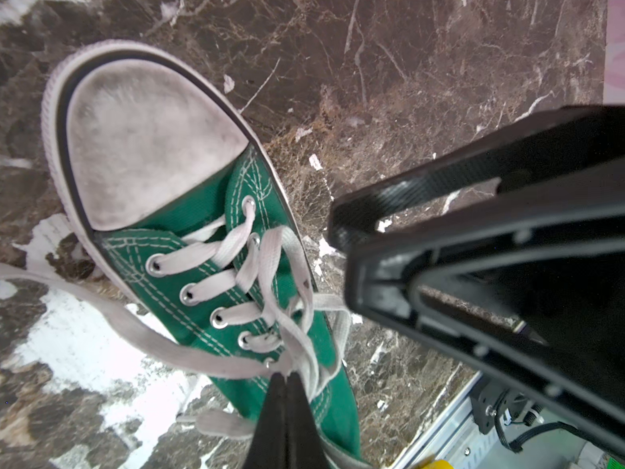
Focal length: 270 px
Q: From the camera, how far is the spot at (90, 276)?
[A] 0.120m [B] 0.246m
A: [A]
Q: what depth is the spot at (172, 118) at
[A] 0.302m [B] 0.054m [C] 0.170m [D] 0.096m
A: [D]
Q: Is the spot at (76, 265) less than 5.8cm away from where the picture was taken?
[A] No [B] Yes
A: [A]
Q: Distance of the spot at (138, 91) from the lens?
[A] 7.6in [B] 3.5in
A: [B]
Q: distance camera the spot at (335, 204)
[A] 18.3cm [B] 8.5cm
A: [B]
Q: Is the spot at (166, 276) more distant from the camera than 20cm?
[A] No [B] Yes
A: [A]
